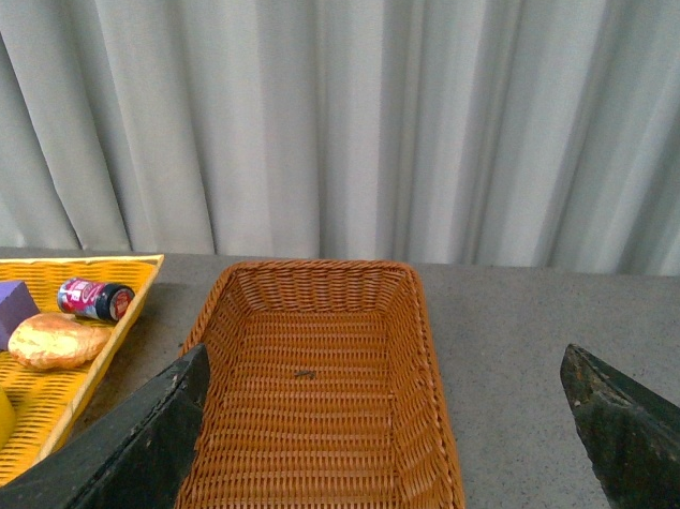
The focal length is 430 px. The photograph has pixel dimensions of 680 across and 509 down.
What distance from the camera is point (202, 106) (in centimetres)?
60.0

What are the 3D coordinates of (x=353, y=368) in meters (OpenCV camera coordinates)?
(0.014, 0.123, 0.462)

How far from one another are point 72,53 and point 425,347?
0.58 m

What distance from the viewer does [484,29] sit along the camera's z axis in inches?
20.47

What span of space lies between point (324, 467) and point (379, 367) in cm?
13.1

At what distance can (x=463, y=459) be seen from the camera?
1.247 feet

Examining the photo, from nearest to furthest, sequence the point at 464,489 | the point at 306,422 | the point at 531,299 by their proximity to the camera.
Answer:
the point at 464,489
the point at 306,422
the point at 531,299

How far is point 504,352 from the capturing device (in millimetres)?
503

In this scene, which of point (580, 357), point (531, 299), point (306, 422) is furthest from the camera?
point (531, 299)

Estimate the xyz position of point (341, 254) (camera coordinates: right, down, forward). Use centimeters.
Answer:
(0.3, 0.0, 70.0)

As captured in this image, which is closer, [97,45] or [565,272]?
[97,45]

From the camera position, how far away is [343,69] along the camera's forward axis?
55.6cm

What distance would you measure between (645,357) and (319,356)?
0.38 m

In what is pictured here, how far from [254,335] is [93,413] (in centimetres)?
18.0

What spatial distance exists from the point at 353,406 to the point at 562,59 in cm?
49.3

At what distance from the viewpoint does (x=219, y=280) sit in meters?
0.52

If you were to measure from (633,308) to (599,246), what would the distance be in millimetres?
112

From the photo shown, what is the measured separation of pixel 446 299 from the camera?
1.972 ft

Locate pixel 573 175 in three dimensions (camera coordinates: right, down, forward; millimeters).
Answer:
(348, -118, 633)

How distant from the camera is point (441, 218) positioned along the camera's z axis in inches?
26.01

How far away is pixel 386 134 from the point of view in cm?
58.5

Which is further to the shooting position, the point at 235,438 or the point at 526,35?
the point at 526,35

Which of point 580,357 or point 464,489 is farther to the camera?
point 464,489
